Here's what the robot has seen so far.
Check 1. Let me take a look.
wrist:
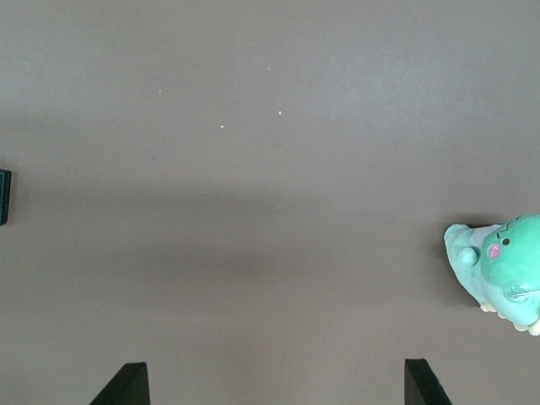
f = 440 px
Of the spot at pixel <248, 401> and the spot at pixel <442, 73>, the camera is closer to the spot at pixel <442, 73>.
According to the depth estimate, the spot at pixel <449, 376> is 64 cm from the camera.
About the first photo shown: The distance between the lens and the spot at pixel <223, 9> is 59 cm.
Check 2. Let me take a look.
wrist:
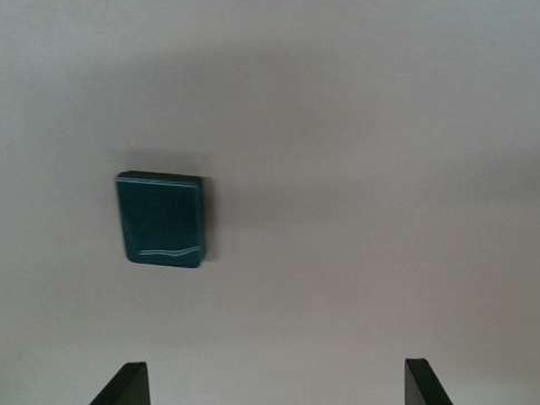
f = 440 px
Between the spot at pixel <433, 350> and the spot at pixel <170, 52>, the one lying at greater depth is the spot at pixel <433, 350>.
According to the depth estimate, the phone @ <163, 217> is 37 cm from the camera.
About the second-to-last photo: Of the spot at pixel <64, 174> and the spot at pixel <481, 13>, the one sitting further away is the spot at pixel <64, 174>.
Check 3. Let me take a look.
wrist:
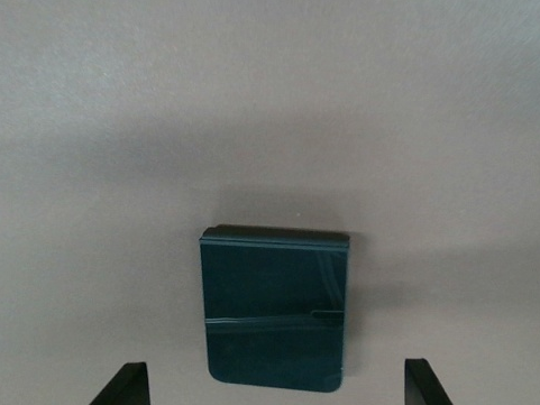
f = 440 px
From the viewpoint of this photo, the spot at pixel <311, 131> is 20 cm away.
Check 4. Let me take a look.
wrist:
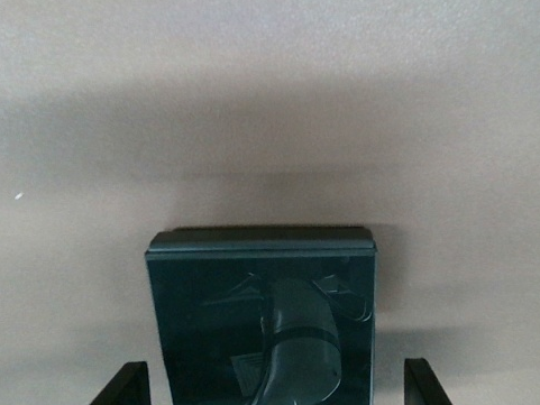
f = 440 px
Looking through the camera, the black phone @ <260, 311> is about 14 cm away.
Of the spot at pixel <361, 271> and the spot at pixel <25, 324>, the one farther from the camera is the spot at pixel <25, 324>.
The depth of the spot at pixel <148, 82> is 14 cm.
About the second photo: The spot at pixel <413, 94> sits 32 cm from the camera.
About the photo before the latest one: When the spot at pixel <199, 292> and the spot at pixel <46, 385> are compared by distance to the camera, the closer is the spot at pixel <199, 292>.
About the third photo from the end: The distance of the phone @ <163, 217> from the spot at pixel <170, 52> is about 13 cm.
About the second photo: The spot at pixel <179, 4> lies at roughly 32 cm from the camera.
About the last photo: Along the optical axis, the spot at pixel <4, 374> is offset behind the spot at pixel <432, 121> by 5 cm.
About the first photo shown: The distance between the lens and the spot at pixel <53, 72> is 63 cm.
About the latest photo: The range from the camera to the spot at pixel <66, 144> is 15 cm.
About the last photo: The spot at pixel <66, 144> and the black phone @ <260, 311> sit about 8 cm from each other.
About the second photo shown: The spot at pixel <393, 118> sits 33 cm from the camera.
